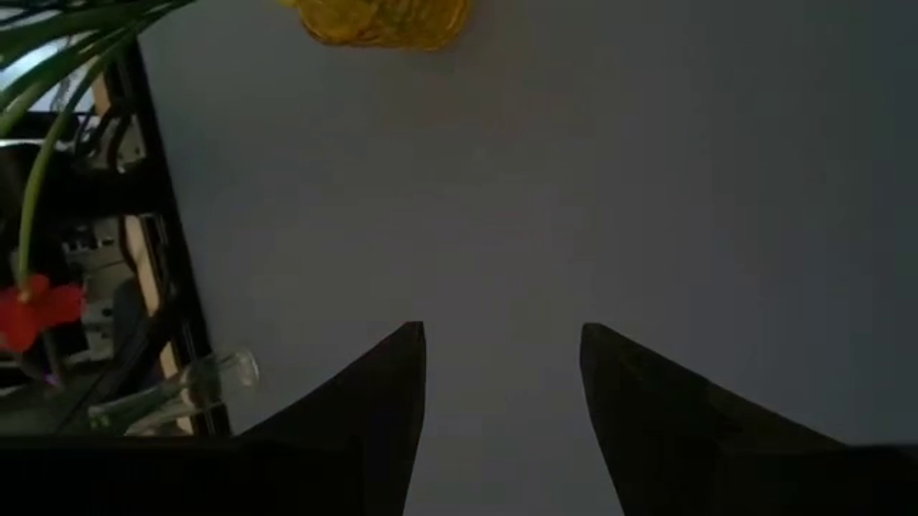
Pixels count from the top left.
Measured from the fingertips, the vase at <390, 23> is 18.2 centimeters away.
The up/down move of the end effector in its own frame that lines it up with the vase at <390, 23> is 8.4 centimeters up.
